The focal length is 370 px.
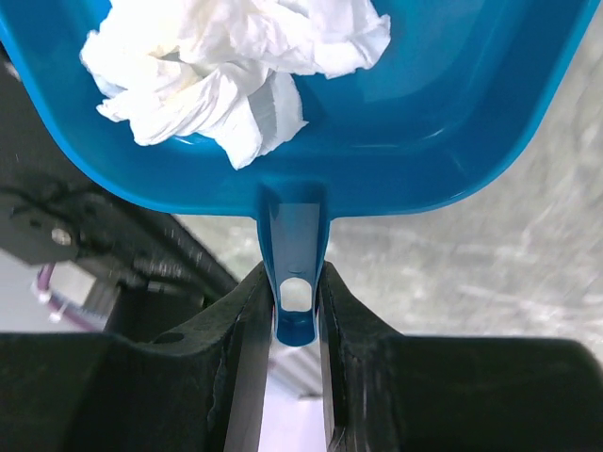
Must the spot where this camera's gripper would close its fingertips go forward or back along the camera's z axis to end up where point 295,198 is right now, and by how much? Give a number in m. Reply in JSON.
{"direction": "back", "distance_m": 0.045}

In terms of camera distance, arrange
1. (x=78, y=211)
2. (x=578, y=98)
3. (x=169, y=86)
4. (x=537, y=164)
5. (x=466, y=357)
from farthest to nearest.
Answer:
(x=78, y=211) > (x=537, y=164) > (x=578, y=98) > (x=169, y=86) > (x=466, y=357)

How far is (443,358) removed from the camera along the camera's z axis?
0.03 meters

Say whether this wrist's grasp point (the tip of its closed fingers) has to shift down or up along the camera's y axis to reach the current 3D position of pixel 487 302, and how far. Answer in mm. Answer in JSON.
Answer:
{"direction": "down", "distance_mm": 35}

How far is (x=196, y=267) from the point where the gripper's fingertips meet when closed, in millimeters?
109

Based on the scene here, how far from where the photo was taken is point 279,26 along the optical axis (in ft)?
0.27

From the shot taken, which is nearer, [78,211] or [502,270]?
[78,211]

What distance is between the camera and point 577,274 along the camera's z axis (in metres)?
0.22

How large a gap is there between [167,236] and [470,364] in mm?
207

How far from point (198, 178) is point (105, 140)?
0.03 m

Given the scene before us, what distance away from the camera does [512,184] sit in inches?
6.48

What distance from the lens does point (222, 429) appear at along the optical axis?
0.07 m

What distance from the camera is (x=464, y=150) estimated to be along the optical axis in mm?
101

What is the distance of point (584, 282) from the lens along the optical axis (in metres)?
0.23

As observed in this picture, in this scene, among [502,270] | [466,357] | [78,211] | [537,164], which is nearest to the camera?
[466,357]

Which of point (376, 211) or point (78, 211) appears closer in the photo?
point (376, 211)

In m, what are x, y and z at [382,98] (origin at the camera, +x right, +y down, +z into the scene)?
(0.021, -0.036, 0.105)

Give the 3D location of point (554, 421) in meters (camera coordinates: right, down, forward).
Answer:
(0.020, 0.016, 0.030)

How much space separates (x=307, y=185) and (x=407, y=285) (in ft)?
0.52

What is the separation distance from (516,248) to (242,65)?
0.18 metres

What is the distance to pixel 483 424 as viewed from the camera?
0.097ft

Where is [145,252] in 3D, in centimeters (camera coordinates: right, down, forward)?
(-9.8, 1.7, 22.1)

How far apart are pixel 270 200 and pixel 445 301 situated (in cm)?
19.3

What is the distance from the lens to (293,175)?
10.7 centimetres

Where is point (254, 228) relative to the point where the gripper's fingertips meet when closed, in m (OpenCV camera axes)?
(-0.024, -0.016, 0.054)

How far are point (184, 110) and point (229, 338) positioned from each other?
52 mm
